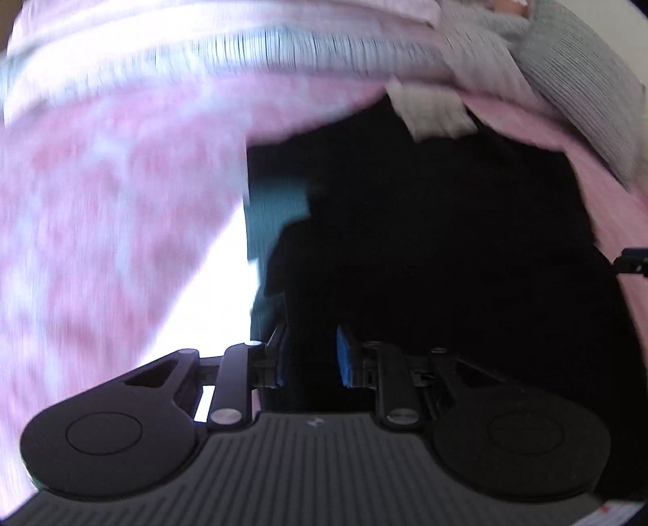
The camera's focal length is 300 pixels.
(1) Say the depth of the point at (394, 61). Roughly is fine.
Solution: It's 0.39 m away.
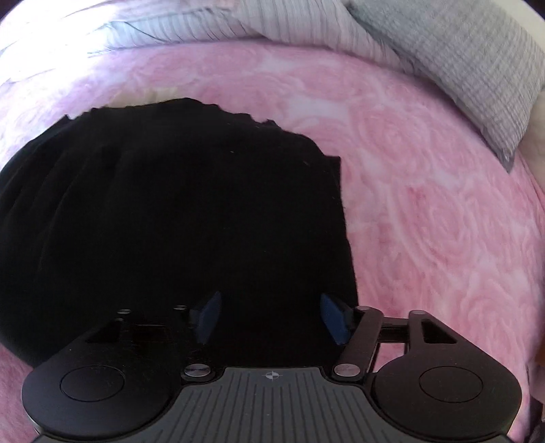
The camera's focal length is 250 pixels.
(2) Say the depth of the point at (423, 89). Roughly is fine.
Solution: It's 0.30 m away.
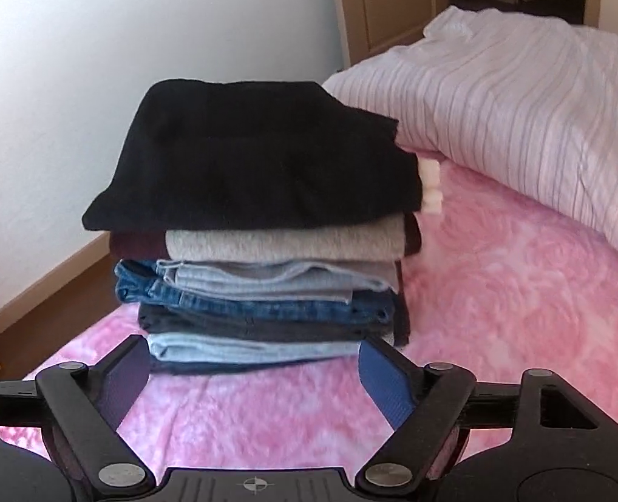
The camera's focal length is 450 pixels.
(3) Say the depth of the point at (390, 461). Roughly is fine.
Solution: It's 0.06 m away.
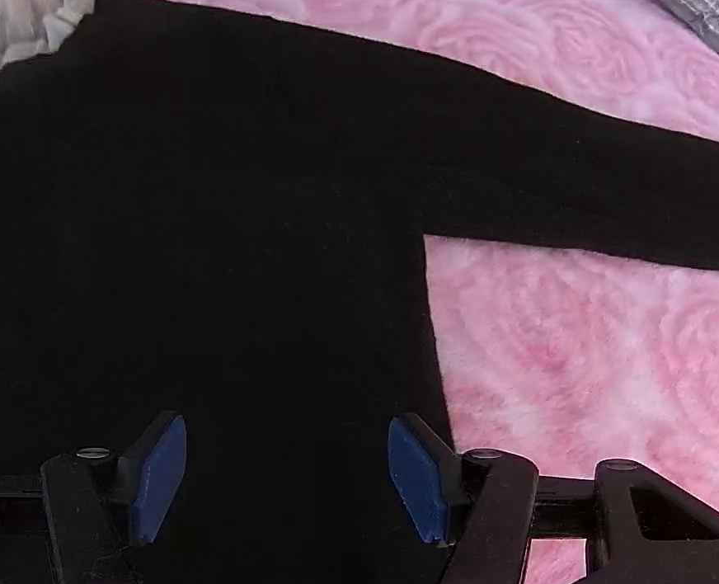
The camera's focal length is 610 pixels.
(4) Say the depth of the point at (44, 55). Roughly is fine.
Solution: It's 0.32 m away.
